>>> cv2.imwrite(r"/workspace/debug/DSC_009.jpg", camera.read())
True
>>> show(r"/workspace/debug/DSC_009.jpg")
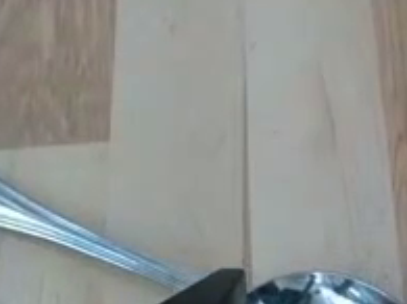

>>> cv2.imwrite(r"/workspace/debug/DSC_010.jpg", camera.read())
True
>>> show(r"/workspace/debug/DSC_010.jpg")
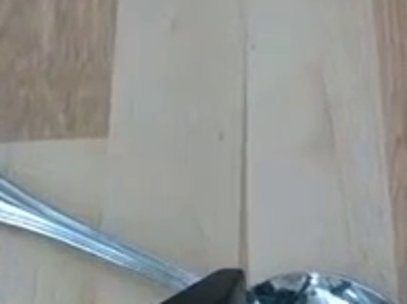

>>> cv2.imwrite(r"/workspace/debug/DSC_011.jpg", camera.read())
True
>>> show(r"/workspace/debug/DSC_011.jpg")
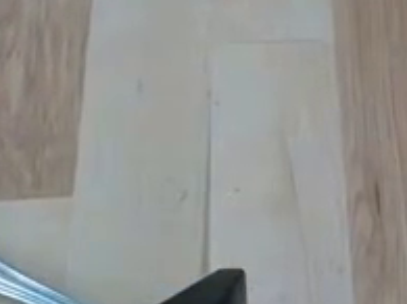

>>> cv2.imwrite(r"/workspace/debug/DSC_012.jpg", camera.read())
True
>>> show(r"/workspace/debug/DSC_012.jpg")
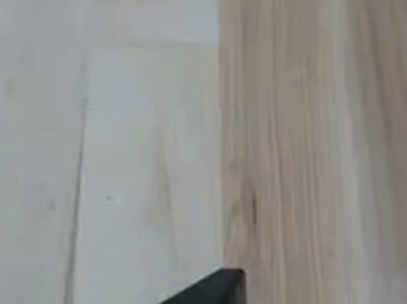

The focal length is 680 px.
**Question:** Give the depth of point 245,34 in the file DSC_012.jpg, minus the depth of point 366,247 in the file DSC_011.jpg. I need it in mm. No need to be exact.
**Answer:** 41mm.

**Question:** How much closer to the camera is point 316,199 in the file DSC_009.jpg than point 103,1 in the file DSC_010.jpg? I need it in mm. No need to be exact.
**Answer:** 42mm.

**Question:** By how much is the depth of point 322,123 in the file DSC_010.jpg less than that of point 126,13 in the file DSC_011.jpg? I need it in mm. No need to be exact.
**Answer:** 45mm.

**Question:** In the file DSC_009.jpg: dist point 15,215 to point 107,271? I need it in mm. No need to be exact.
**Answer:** Approximately 34mm.

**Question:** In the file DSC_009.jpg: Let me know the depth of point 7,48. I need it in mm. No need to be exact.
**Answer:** Approximately 247mm.

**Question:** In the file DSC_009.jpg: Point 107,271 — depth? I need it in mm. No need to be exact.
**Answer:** Approximately 208mm.

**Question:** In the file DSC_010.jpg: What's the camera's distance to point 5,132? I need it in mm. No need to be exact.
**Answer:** Approximately 232mm.

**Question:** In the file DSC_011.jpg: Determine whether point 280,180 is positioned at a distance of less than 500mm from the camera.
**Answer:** Yes.

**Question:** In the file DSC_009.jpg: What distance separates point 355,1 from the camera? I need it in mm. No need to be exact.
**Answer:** Approximately 229mm.

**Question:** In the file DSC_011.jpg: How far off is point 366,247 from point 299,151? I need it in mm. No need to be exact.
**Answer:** Approximately 40mm.

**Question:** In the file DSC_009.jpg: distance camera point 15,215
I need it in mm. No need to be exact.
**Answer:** Approximately 219mm.

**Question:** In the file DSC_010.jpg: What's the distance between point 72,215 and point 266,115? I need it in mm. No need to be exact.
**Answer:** Approximately 66mm.

